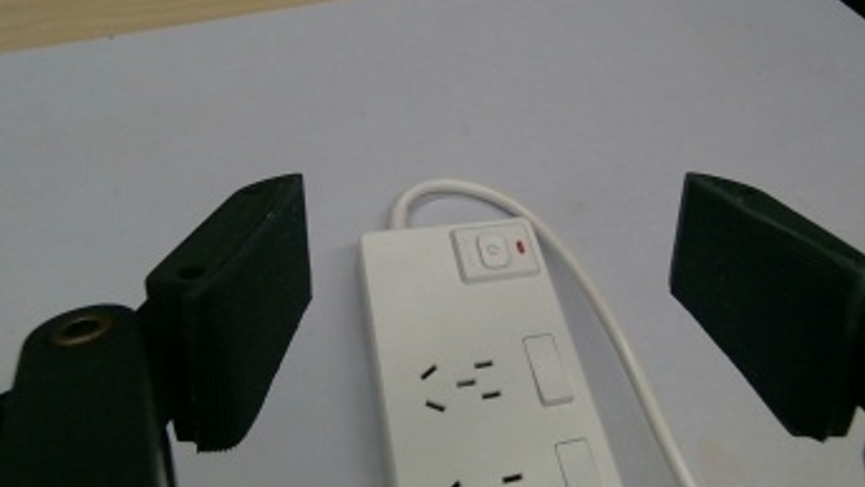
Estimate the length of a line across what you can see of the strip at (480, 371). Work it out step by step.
Physical span ≈ 8.3 cm
Endpoints: (379, 385), (576, 358)
Apparent span = sqrt((576 - 379)^2 + (385 - 358)^2) = 199 px
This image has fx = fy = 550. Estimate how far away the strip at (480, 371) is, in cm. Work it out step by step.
Distance = focal length * physical span / apparent span = 550 * 8.3 / 199 = 22.9 cm
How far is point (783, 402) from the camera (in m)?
0.083
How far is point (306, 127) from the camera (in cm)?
31.6
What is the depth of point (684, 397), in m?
0.255
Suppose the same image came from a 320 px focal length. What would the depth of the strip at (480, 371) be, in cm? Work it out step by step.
Distance = focal length * physical span / apparent span = 320 * 8.3 / 199 = 13.3 cm
